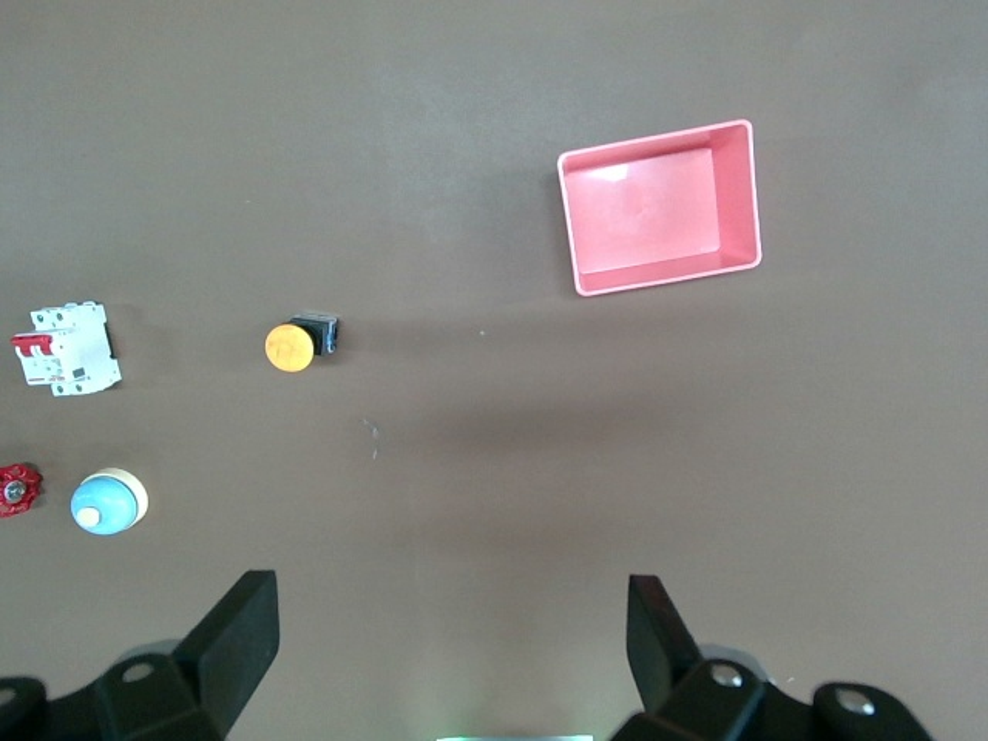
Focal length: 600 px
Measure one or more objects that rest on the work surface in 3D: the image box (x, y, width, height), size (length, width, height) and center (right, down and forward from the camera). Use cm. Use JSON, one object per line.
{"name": "pink plastic tray", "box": [559, 120, 202, 176], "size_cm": [14.1, 11.4, 5.7], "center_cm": [13.2, -13.0, 49.0]}
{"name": "white circuit breaker", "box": [11, 301, 109, 96], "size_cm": [7.9, 5.2, 5.6], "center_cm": [-38.2, -1.9, 53.7]}
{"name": "blue and white button", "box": [71, 468, 77, 68], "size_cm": [5.9, 4.7, 4.1], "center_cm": [-37.4, 12.8, 58.1]}

